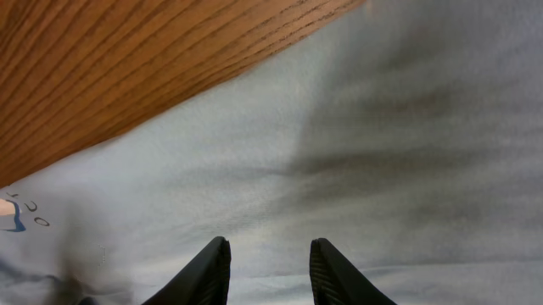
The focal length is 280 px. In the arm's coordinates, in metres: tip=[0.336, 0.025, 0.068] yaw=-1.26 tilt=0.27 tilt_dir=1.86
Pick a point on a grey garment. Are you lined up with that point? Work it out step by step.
Grey garment: pixel (365, 146)
Spot straight below the gripper: (305, 159)
Offset right in the image ≈ 0.032 m
Offset up in the image ≈ 0.012 m
Image right, in the arm's axes = (cos(yaw), sin(yaw)) = (cos(-1.26), sin(-1.26)) = (0.306, -0.952)
Image up, in the arm's axes = (-sin(yaw), cos(yaw)) = (0.952, 0.306)
Move = offset right × image right + offset up × image up = 0.032 × (0.306, -0.952) + 0.012 × (0.952, 0.306) = (0.021, -0.027) m
Goal = tip + move = (0.336, 0.025) + (0.021, -0.027) = (0.357, -0.002) m
Distance to move = √(0.021² + (-0.027)²) = 0.034 m
Lined up (within 0.02 m)? 0.034 ≥ 0.02, so no
